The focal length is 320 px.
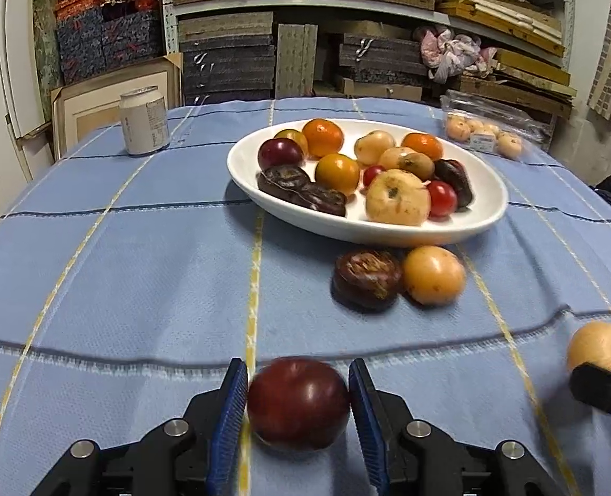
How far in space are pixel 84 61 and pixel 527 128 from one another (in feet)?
5.504

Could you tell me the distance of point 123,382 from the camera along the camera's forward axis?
139mm

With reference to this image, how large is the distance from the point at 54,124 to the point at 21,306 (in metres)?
1.423

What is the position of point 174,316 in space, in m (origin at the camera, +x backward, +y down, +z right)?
(-0.177, 0.039, -0.077)

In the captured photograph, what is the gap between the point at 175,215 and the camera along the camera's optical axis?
26.6cm

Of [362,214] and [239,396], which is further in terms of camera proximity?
[362,214]

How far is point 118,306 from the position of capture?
0.181 metres

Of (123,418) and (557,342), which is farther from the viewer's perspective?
(557,342)

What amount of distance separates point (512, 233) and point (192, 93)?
4.431 ft

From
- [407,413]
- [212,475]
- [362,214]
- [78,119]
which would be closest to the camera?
[212,475]

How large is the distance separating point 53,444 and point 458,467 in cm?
17.9

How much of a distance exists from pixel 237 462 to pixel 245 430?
16mm

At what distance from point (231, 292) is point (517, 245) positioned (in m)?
0.245

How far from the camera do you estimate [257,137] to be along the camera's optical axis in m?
0.327

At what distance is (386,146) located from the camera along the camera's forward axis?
0.991 feet

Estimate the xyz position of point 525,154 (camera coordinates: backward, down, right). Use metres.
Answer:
(-0.454, -0.175, 0.380)

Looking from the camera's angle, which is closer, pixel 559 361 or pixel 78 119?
pixel 559 361

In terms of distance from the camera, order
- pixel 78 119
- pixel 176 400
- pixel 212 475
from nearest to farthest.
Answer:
pixel 212 475 → pixel 176 400 → pixel 78 119

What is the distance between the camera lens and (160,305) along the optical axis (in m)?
0.184

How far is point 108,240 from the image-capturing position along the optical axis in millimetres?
238

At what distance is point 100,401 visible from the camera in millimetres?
129

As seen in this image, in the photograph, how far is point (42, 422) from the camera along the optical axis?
0.366 ft

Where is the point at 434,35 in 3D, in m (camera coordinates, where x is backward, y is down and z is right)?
(-1.132, -0.963, 0.570)
